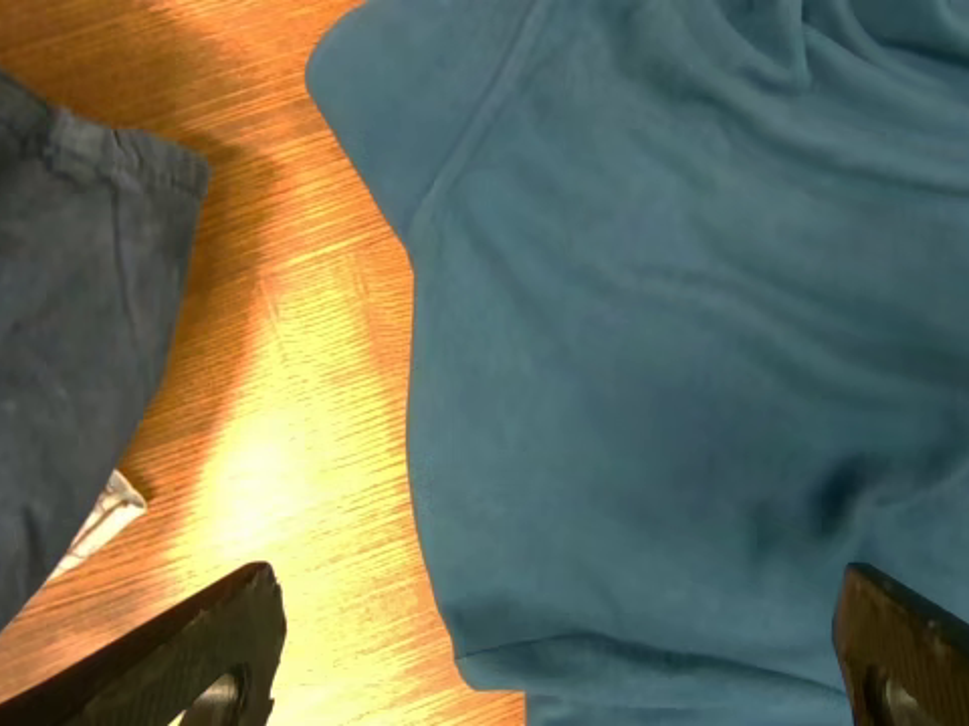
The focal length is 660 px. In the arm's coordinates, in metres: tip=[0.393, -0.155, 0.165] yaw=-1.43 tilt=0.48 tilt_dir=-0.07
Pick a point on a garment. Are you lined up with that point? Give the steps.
Garment: at (59, 198)
Spot straight below the gripper: (516, 451)
Gap right in the picture ≈ -0.142 m
Gap up in the picture ≈ 0.085 m
Picture right, in the arm's axes = (cos(yaw), sin(yaw)) = (cos(-1.43), sin(-1.43)) = (0.140, -0.990)
Picture up, in the arm's axes = (-sin(yaw), cos(yaw)) = (0.990, 0.140)
Move = gap right × picture right + gap up × picture up = -0.142 × (0.140, -0.990) + 0.085 × (0.990, 0.140) = (0.064, 0.152) m
Goal = tip + move = (0.393, -0.155) + (0.064, 0.152) = (0.457, -0.003) m
Distance to move = √(0.064² + 0.152²) = 0.165 m
Lined up (within 0.02 m)? 0.165 ≥ 0.02, so no
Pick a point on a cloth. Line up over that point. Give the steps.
Cloth: at (802, 230)
Spot straight below the gripper: (516, 451)
Gap right in the picture ≈ 0.122 m
Gap up in the picture ≈ 0.094 m
Picture right, in the arm's axes = (cos(yaw), sin(yaw)) = (cos(-1.43), sin(-1.43)) = (0.140, -0.990)
Picture up, in the arm's axes = (-sin(yaw), cos(yaw)) = (0.990, 0.140)
Move = gap right × picture right + gap up × picture up = 0.122 × (0.140, -0.990) + 0.094 × (0.990, 0.140) = (0.110, -0.108) m
Goal = tip + move = (0.393, -0.155) + (0.110, -0.108) = (0.503, -0.263) m
Distance to move = √(0.110² + (-0.108)²) = 0.154 m
Lined up already (within 0.02 m)? 0.154 ≥ 0.02, so no
